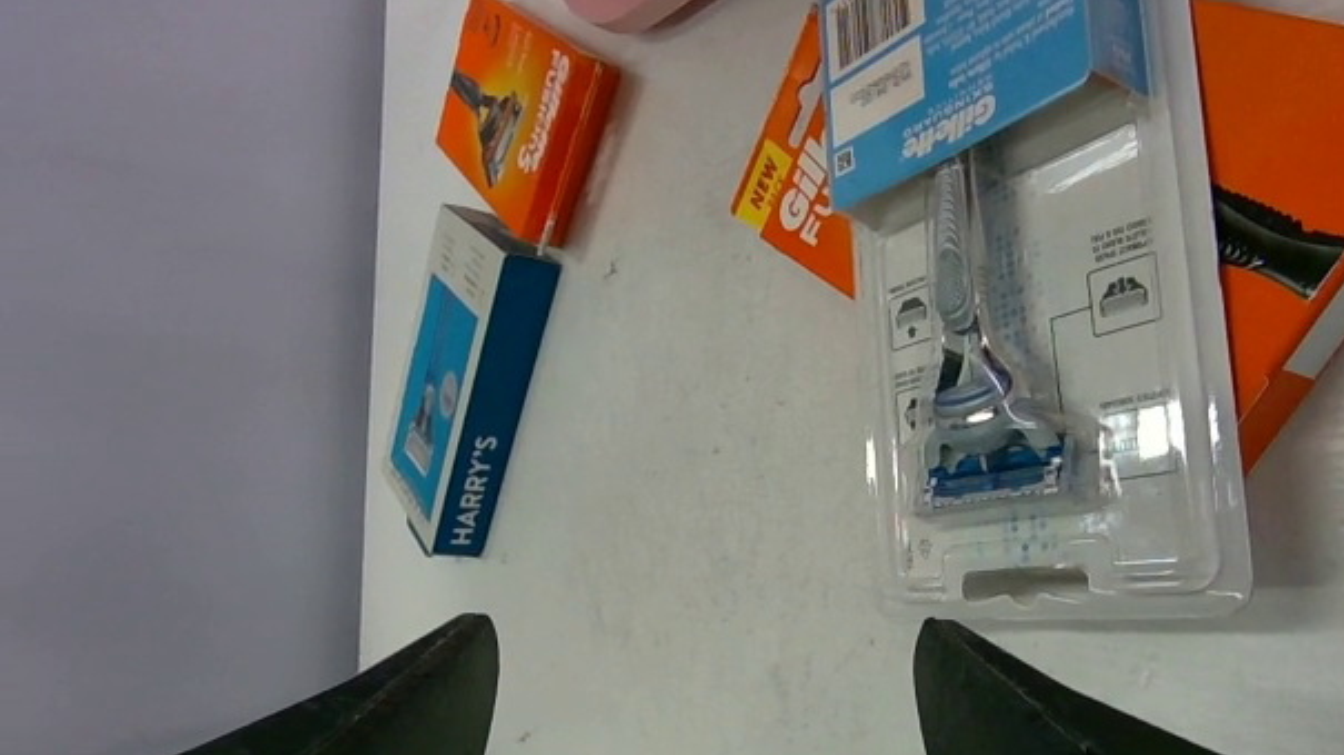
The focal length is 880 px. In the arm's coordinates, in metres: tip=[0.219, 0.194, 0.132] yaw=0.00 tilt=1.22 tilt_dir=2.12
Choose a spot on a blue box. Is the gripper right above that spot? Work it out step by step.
Blue box: pixel (936, 63)
Where the gripper would land: (1055, 603)
Error right in the image: about -0.017 m
Error up in the image: about 0.137 m
Image right, in the arm's axes = (cos(yaw), sin(yaw)) = (cos(0.00), sin(0.00)) = (1.000, 0.000)
Image up, in the arm's axes = (-sin(yaw), cos(yaw)) = (0.000, 1.000)
Move = error right * image right + error up * image up = -0.017 * (1.000, 0.000) + 0.137 * (0.000, 1.000) = (-0.017, 0.137) m
Goal = tip + move = (0.219, 0.194) + (-0.017, 0.137) = (0.202, 0.331) m
Length of the move = sqrt((-0.017)^2 + 0.137^2) = 0.138 m
Lined up (within 0.02 m)? 0.138 >= 0.02, so no
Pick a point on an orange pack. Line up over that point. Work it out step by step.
Orange pack: pixel (783, 200)
Where the gripper would land: (1055, 603)
Error right in the image: about -0.100 m
Error up in the image: about 0.133 m
Image right, in the arm's axes = (cos(yaw), sin(yaw)) = (cos(0.00), sin(0.00)) = (1.000, 0.000)
Image up, in the arm's axes = (-sin(yaw), cos(yaw)) = (0.000, 1.000)
Move = error right * image right + error up * image up = -0.100 * (1.000, 0.000) + 0.133 * (0.000, 1.000) = (-0.100, 0.133) m
Goal = tip + move = (0.219, 0.194) + (-0.100, 0.133) = (0.119, 0.327) m
Length of the move = sqrt((-0.100)^2 + 0.133^2) = 0.166 m
Already lined up (within 0.02 m)? 0.166 >= 0.02, so no
